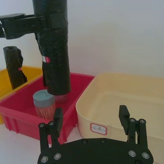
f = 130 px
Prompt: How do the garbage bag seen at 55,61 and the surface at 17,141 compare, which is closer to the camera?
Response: the garbage bag seen at 55,61

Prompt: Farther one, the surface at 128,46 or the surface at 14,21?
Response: the surface at 128,46

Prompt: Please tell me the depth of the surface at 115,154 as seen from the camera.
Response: approximately 10.1 cm

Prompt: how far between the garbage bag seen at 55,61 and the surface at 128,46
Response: approximately 30.5 cm

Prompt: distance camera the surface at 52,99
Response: approximately 31.0 cm

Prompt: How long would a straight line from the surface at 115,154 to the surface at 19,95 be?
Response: approximately 32.5 cm

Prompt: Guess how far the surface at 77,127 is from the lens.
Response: approximately 33.0 cm

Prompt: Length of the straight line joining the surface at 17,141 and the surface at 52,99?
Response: approximately 12.0 cm

